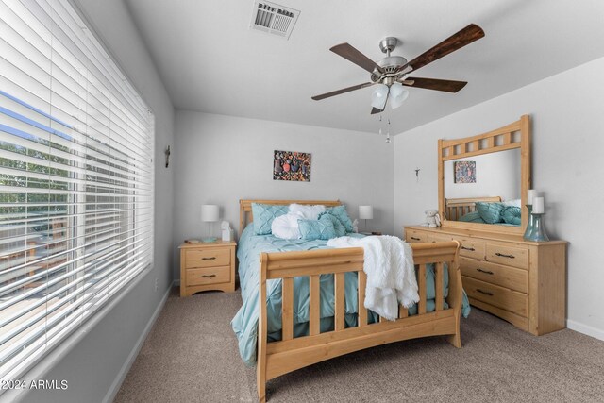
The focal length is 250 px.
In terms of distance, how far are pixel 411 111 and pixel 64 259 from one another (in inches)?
145

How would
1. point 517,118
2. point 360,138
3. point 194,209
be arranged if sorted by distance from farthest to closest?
point 360,138, point 194,209, point 517,118

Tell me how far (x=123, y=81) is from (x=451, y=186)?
3.67 meters

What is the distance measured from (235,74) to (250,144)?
136 centimetres

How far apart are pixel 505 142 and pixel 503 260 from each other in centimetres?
128

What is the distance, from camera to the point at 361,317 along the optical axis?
1698 mm

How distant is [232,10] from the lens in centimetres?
162

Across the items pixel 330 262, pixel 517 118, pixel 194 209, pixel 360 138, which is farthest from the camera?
pixel 360 138

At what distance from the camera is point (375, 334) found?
5.62 ft

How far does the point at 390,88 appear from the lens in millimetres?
1910

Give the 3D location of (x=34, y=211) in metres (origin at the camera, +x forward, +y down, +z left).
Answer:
(0.90, 0.04, 0.96)

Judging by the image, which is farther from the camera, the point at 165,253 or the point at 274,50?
the point at 165,253

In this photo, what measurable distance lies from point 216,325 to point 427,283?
1864 mm

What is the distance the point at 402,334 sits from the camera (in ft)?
5.83

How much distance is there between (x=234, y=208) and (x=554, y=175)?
3.64 m

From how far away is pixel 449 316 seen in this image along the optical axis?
1943mm

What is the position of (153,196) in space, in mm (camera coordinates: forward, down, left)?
(2332, -44, 1377)

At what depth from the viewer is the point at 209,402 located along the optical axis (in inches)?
56.0

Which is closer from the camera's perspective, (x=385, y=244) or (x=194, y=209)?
(x=385, y=244)

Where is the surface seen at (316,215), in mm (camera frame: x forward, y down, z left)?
(3348, 188, -195)

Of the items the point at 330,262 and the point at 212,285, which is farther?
the point at 212,285

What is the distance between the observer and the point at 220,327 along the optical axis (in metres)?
2.26

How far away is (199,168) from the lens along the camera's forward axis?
3500 millimetres
